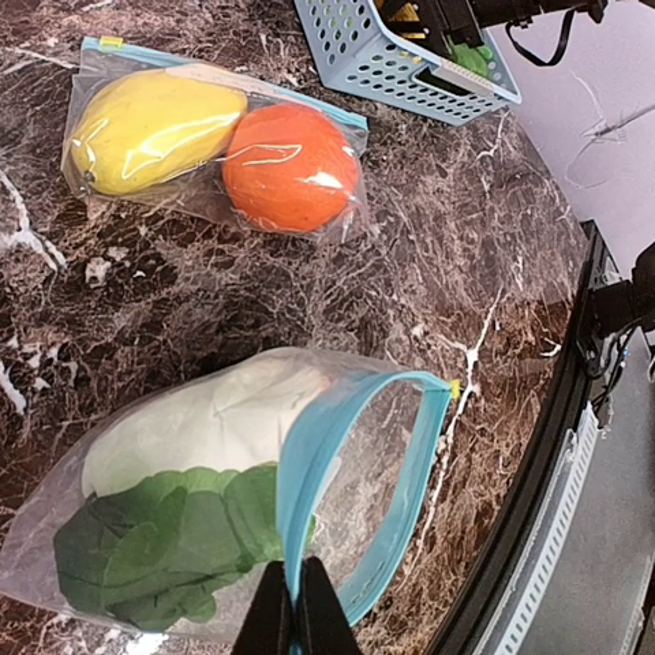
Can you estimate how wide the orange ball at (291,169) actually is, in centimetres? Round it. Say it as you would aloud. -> Seven centimetres.
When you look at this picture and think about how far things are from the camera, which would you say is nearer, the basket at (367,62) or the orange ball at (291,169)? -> The orange ball.
